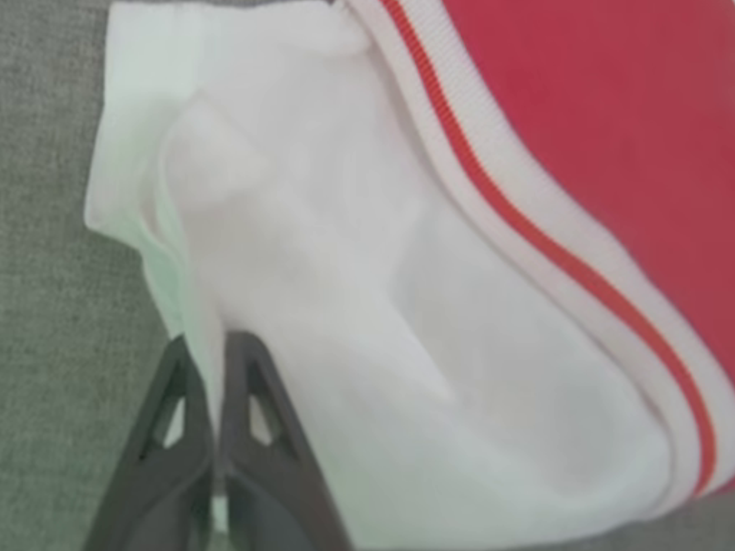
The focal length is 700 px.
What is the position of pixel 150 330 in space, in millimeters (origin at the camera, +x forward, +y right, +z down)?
(129, -41, 11)

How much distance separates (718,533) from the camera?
0.182m

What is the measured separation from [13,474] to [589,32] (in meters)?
0.150

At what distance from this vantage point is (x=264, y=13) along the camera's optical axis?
13.7cm

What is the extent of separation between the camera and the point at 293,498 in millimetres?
72

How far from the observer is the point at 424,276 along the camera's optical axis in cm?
13.4

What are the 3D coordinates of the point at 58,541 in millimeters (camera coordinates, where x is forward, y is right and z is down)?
(122, -57, 50)

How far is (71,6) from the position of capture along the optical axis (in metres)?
0.126

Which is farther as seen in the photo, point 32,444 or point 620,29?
point 620,29

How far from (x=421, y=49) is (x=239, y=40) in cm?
3.6

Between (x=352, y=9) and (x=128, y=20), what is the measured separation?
0.045 m

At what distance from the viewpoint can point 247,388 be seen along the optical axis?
8.8 cm

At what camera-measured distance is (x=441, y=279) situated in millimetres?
135

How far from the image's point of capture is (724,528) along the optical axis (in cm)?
18.3

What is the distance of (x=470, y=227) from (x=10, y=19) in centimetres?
9.5

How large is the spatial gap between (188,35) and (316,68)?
0.026m

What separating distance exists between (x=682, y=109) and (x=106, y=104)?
128 mm

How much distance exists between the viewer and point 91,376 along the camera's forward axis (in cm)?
12.4

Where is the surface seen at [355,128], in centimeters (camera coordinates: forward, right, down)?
(13.9, -0.3, -2.9)
